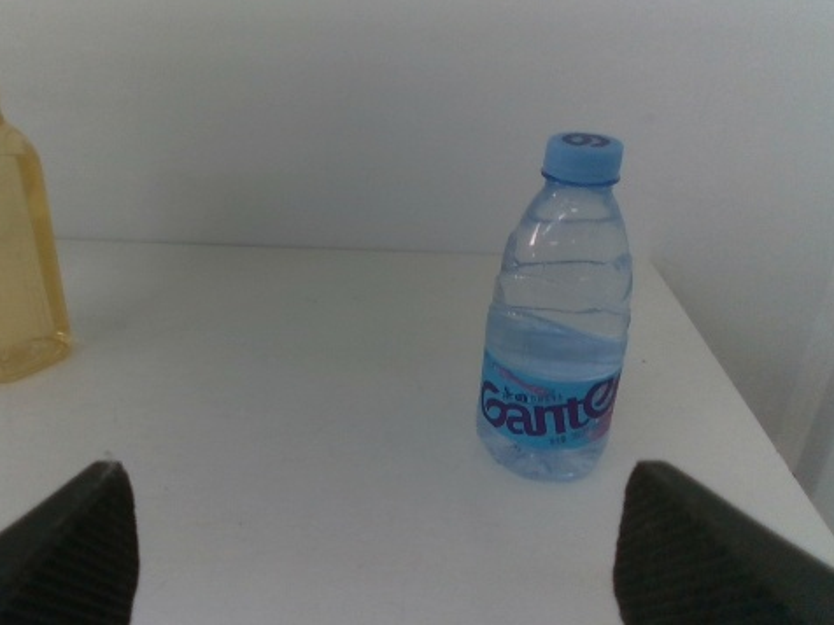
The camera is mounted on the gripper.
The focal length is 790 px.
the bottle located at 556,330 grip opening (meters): 0.06
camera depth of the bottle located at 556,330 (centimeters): 35
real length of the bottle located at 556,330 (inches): 6
